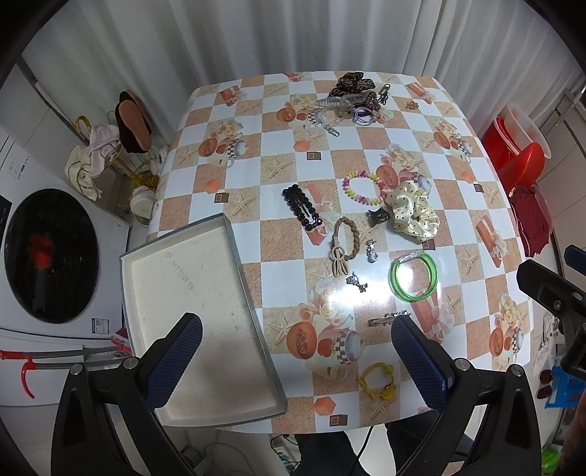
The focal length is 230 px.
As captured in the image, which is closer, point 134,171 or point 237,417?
point 237,417

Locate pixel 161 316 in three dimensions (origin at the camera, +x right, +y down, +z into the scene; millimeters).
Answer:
(-212, 106, 302)

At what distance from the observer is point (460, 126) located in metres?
0.390

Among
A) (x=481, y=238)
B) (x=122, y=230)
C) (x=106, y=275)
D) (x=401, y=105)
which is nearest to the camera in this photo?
(x=481, y=238)

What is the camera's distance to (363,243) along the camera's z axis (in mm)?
328

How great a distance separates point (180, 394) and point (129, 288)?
194 mm

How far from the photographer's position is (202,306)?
0.306 meters

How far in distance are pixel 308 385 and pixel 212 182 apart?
36.6cm

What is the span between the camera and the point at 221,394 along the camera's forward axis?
26.8 cm

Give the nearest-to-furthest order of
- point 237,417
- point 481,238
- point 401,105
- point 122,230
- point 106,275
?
point 237,417, point 481,238, point 401,105, point 106,275, point 122,230

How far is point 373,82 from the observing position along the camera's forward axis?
0.380 metres

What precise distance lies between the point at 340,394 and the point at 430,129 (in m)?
0.551

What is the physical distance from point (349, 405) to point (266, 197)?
1.130ft

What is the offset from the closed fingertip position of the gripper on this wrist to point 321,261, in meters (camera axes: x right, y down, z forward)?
(0.038, -0.018, 0.194)

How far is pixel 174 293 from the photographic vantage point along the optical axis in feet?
1.025

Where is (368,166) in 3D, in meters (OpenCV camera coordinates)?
(0.131, -0.148, 0.368)

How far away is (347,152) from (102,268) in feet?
3.454

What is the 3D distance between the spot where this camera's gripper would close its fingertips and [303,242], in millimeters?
209

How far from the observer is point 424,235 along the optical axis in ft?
1.003

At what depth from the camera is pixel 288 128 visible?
40.6 centimetres

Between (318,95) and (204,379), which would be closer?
(204,379)

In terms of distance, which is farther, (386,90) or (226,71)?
(226,71)

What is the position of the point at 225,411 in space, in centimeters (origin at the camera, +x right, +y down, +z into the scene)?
(-10.3, 23.9, 26.0)

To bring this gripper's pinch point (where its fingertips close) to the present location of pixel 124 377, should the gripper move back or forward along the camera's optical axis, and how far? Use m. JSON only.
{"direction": "back", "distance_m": 0.074}

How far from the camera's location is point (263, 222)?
1.140 ft

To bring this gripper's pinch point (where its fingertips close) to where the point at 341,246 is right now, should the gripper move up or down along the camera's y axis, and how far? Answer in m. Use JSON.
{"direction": "up", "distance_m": 0.039}

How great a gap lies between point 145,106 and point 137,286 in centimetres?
77.7
